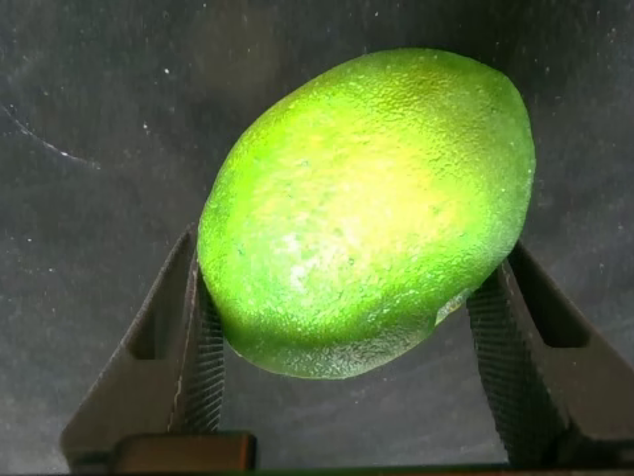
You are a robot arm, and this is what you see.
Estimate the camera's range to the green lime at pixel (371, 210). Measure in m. Depth: 0.066 metres.
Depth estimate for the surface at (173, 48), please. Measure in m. Looks like 0.103 metres.
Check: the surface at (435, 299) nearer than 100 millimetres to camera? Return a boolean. true
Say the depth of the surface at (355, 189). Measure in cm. I'd estimate 6.6 centimetres.
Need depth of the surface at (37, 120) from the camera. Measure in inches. I'd estimate 4.3 inches.
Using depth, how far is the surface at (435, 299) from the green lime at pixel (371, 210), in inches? Approximately 0.8 inches.
